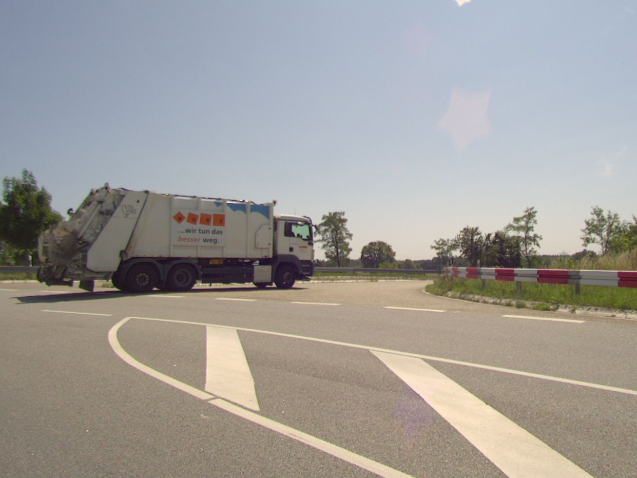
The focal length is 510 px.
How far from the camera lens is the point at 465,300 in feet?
46.1

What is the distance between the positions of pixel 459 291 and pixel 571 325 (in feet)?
24.7

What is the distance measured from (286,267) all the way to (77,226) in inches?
304

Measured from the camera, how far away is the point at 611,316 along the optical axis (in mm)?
8949

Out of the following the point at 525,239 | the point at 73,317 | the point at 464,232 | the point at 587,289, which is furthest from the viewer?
the point at 525,239

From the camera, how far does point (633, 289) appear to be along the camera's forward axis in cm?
1009

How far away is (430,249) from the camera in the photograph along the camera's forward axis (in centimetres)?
5801

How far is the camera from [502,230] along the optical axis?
63.8 meters

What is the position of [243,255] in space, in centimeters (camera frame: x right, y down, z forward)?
(-282, 65, 2022)

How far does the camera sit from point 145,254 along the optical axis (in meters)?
18.4

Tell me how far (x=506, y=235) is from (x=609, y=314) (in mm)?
58689

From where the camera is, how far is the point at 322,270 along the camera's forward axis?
42.3 m

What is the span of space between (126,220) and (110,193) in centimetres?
97

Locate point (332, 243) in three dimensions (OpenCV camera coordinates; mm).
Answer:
(1525, 468, 53303)

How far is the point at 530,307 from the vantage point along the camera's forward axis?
36.1 ft

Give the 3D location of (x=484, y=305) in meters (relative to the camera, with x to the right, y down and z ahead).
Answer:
(4.17, 1.63, 12.46)

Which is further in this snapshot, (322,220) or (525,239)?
(525,239)

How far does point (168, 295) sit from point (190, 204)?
341 centimetres

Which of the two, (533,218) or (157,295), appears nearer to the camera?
(157,295)

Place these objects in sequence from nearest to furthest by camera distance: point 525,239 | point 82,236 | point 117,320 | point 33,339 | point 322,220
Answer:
1. point 33,339
2. point 117,320
3. point 82,236
4. point 322,220
5. point 525,239

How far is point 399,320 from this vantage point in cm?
943

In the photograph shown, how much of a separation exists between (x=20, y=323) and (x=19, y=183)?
2827 centimetres
